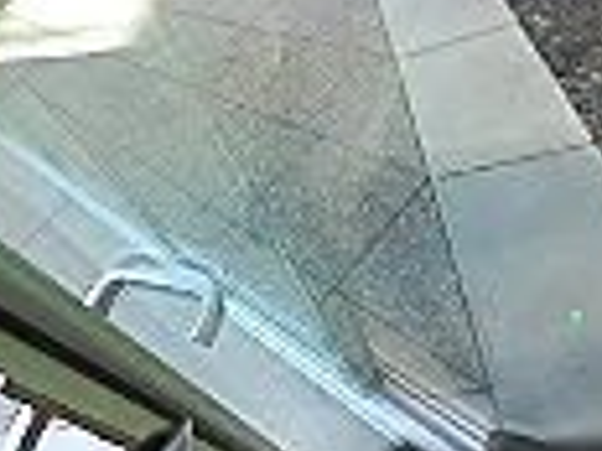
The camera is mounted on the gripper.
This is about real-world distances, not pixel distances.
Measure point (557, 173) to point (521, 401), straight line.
0.62 metres
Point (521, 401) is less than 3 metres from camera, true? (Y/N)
Y
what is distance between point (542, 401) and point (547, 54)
1.06 metres
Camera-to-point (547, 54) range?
1.51 metres
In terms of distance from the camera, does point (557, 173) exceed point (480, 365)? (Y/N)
Y
